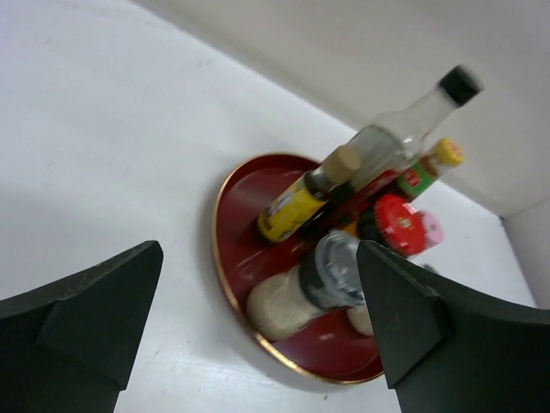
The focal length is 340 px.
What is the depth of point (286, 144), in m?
0.53
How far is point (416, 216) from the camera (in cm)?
34.7
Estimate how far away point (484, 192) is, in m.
0.82
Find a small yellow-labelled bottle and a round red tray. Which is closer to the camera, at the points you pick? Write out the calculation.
Small yellow-labelled bottle: pixel (308, 194), depth ~ 33.0 cm
Round red tray: pixel (329, 352), depth ~ 37.2 cm
Compare the depths: 33.0 < 37.2
Closer: small yellow-labelled bottle
